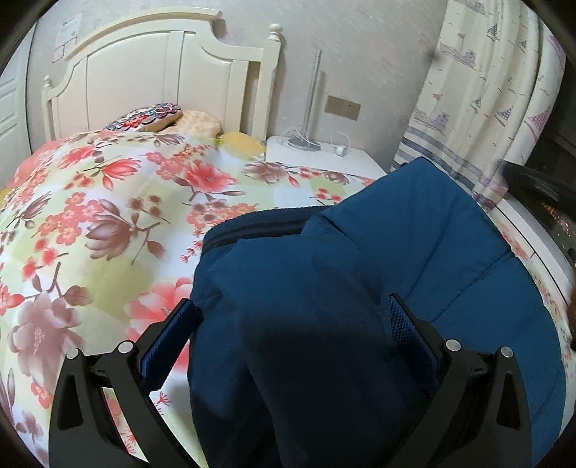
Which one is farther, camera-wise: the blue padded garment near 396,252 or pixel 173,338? The blue padded garment near 396,252 is further.
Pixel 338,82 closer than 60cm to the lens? No.
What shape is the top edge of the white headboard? It curves up in a gentle arch.
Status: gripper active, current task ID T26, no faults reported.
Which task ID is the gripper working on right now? The current task ID is T26.
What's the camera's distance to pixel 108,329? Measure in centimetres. 10.8cm or so.
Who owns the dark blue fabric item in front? I can't tell from the photo who owns it.
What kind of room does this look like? A bedroom
